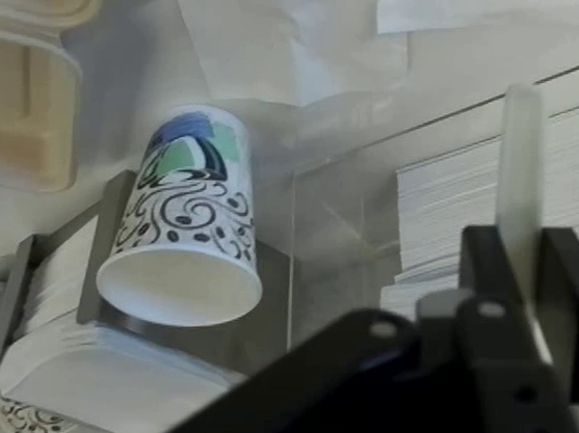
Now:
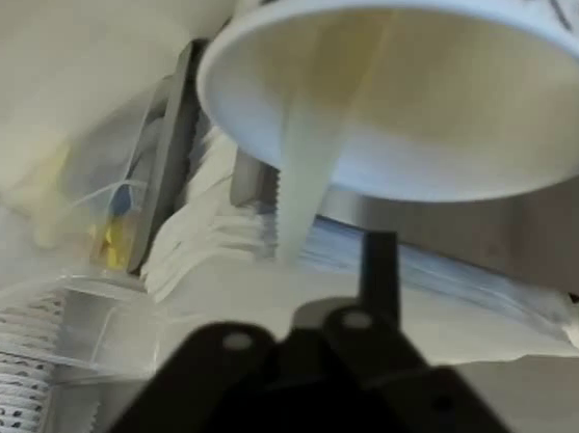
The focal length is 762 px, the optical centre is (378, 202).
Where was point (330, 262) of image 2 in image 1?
[131, 352]
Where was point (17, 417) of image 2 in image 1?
out of view
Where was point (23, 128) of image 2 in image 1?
out of view
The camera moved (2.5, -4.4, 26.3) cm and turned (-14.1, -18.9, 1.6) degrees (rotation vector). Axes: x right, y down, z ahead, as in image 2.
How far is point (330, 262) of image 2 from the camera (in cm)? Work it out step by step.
Match in image 1: (131, 352)
Lens distortion: small
Without the rotation = (131, 352) rotated by (14.1, 18.9, -1.6) degrees = (395, 161)
Disparity in y = 161 − 262 = -101 px
Pixels from centre = 161 − 202 = -41 px
Depth = (focal length × move down − pixels from centre × move ahead) / disparity = (762 × (-4.4) − (-41) × 26.3) / (-101) = (-3352.8 − (-1078.3)) / (-101) = -2274.5 / (-101) = 22.5 cm
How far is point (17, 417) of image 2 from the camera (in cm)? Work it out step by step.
Match in image 1: out of view, so can't triangulate
Depth ≈ 72.0 cm
